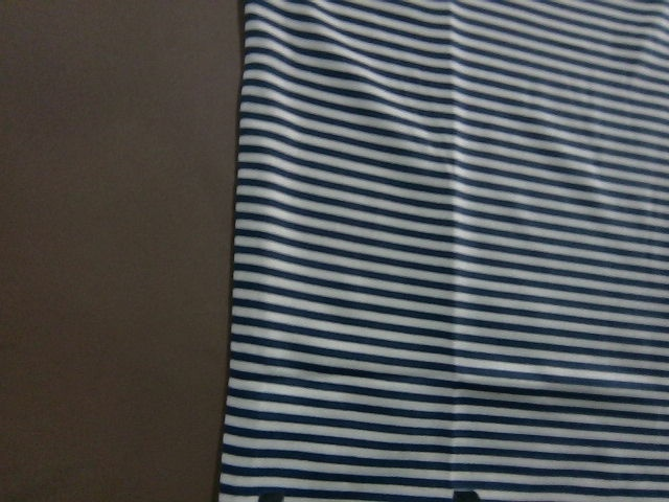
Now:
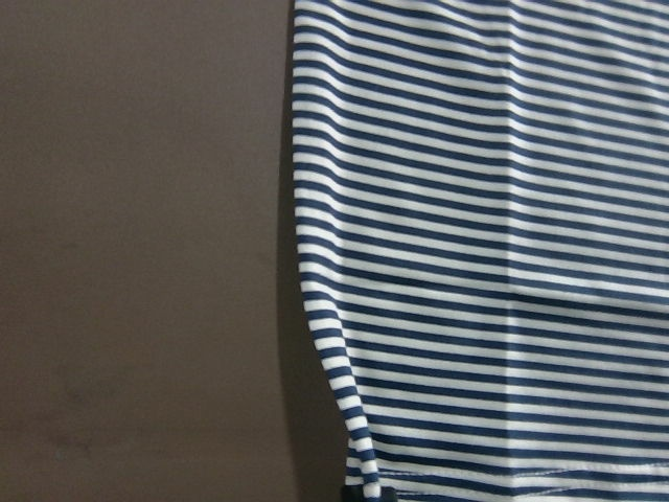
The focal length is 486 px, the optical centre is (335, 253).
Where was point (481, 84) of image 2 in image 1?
[426, 179]
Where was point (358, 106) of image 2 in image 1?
[306, 202]
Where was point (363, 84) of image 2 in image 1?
[311, 180]
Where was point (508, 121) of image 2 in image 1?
[453, 215]
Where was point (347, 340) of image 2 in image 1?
[292, 434]
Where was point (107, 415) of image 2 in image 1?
out of view
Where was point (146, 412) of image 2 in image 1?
out of view
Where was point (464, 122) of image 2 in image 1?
[410, 215]
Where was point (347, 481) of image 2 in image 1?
out of view
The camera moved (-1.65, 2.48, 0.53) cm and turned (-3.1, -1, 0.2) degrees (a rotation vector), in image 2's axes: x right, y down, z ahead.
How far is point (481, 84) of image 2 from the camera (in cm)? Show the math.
In image 1: (426, 179)
Lens distortion: small
With the camera's turn undone = (426, 179) rotated by (3.1, 1, -0.2) degrees = (435, 151)
Shift in y = 151 - 84 = 67 px
Pixels from centre = 151 - 253 = -102 px
Depth = (focal length * move down - pixels from centre * move ahead) / shift = (486 * 2.48 - (-102) * 0.53) / 67 = (1205.28 - (-54.06)) / 67 = 1259.34 / 67 = 18.8 cm
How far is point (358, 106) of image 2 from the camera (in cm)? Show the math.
In image 1: (306, 202)
Lens distortion: small
With the camera's turn undone = (306, 202) rotated by (3.1, 1, -0.2) degrees = (314, 175)
Shift in y = 175 - 106 = 69 px
Pixels from centre = 175 - 253 = -78 px
Depth = (focal length * move down - pixels from centre * move ahead) / shift = (486 * 2.48 - (-78) * 0.53) / 69 = (1205.28 - (-41.34)) / 69 = 1246.62 / 69 = 18.1 cm
